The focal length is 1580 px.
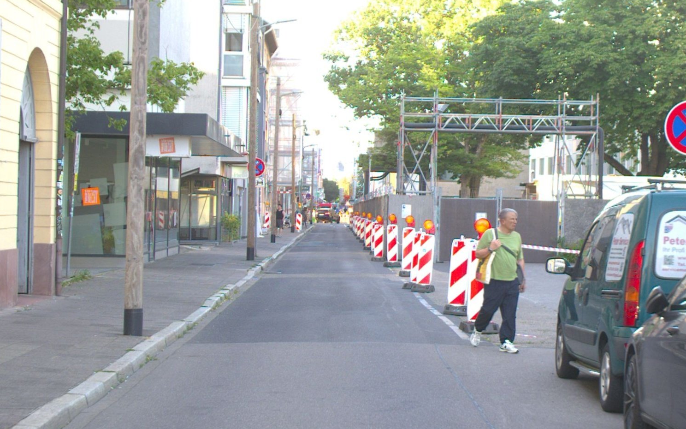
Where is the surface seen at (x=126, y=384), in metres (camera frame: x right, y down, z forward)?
(-1.90, 1.48, 13.84)

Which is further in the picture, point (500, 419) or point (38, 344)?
point (38, 344)

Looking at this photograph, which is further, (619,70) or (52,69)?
(619,70)

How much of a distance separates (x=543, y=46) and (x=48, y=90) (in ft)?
169

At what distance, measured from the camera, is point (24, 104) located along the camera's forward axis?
2162cm

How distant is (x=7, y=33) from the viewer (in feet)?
65.1

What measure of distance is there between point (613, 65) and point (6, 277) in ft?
179

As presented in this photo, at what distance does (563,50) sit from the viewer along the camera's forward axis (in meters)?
70.6

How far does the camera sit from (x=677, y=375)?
959cm

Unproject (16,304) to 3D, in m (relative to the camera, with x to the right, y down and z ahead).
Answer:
(-4.38, 1.20, 21.24)

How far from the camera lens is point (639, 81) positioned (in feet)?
256

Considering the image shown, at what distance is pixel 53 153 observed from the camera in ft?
81.5

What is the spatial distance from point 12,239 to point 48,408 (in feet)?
32.3

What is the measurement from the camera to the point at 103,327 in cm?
1899

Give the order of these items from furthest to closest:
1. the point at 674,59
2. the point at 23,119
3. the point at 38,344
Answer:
the point at 674,59 > the point at 23,119 > the point at 38,344

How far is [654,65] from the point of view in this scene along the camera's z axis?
229 feet

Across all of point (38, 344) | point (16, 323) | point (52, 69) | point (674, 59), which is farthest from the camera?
point (674, 59)

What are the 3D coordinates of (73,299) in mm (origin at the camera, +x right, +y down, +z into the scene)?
(-4187, 1301, 24497)

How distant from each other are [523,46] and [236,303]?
47579mm

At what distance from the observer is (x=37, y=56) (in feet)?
73.2

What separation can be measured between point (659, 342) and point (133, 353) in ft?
23.8

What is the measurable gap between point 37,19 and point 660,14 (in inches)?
2033

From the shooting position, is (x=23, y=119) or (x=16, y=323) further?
(x=23, y=119)
